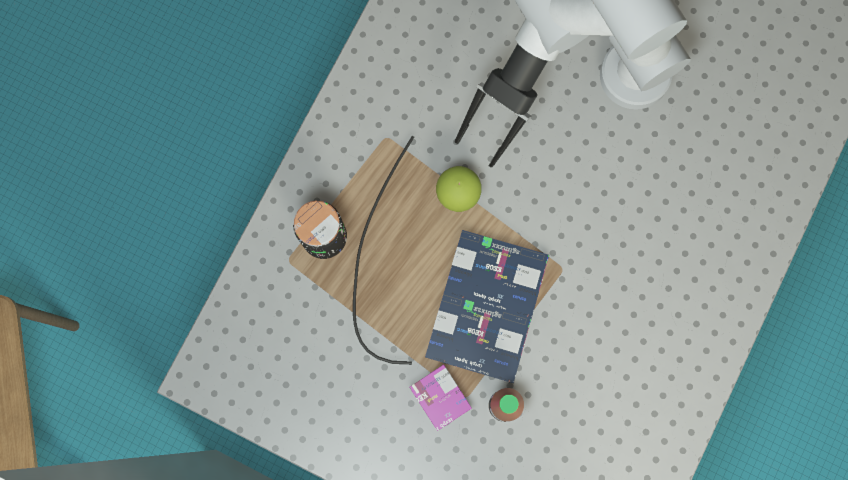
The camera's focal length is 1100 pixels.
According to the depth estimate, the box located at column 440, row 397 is 1.9 metres from the camera.
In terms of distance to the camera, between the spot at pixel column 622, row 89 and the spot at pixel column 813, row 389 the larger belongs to the spot at pixel column 813, row 389.
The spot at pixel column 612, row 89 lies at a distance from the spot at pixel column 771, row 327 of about 1.1 metres.
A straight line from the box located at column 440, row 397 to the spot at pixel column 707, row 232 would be 0.6 metres long.
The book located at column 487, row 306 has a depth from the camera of 1.9 metres.
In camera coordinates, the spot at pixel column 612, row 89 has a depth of 2.0 metres.
